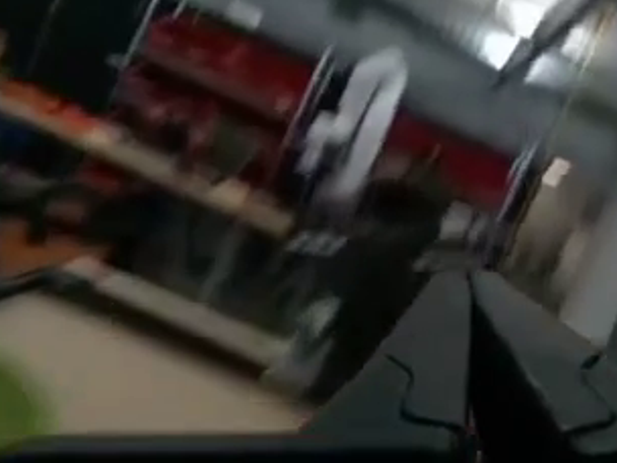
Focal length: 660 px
Measured from the camera, the spot at (516,151) is 423 cm away.
Seen from the camera, the spot at (153,380) lies at a depth of 70 cm.
The distance from the spot at (455,13) to the spot at (348,137) is 183 cm.
In camera coordinates, the spot at (435,128) has a depth of 432 cm.
The camera's distance to the spot at (260,397) comes out to 76 cm.
